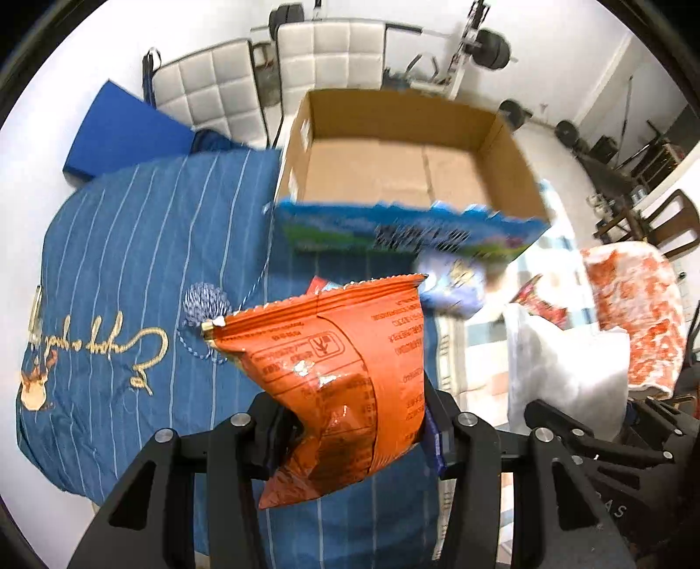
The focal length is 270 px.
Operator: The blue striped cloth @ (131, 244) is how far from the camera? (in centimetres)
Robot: 33.6
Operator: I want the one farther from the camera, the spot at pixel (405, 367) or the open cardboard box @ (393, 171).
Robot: open cardboard box @ (393, 171)
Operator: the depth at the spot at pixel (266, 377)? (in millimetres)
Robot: 66
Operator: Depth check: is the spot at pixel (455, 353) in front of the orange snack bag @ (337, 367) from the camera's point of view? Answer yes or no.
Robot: no
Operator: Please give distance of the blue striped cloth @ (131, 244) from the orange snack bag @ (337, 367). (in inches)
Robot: 18.4
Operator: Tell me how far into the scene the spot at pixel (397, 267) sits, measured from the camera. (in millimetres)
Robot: 357
